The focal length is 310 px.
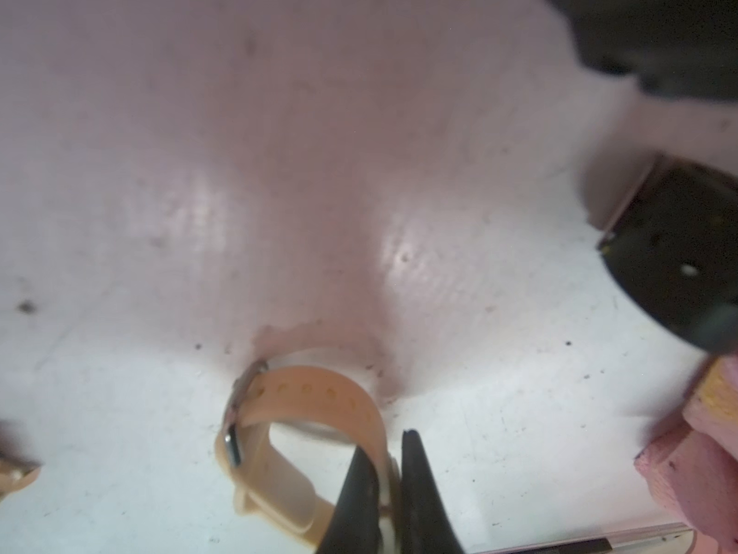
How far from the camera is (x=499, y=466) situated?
15.4 centimetres

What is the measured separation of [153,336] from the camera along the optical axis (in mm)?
73

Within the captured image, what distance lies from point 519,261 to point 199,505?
0.15m

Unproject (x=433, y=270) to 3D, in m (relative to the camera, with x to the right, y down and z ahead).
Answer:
(0.015, -0.001, 0.072)

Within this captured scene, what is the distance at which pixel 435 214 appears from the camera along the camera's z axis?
0.06 meters

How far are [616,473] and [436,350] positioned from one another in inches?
7.85

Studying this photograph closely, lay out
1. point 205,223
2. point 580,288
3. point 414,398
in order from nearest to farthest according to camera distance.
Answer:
point 205,223, point 580,288, point 414,398

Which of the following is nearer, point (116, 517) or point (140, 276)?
point (140, 276)

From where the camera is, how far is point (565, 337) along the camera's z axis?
0.10 meters

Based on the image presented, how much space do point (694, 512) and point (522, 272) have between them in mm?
160

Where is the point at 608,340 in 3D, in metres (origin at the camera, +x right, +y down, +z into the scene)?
(0.080, 0.020, 0.099)

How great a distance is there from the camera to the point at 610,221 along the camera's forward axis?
0.07 m

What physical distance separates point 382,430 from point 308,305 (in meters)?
0.04

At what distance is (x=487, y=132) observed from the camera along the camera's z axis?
0.177 ft

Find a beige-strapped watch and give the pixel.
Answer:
(322, 392)

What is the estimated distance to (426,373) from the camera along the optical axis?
98 mm

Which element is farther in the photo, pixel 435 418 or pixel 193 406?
pixel 435 418

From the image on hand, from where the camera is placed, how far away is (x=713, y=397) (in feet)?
0.38
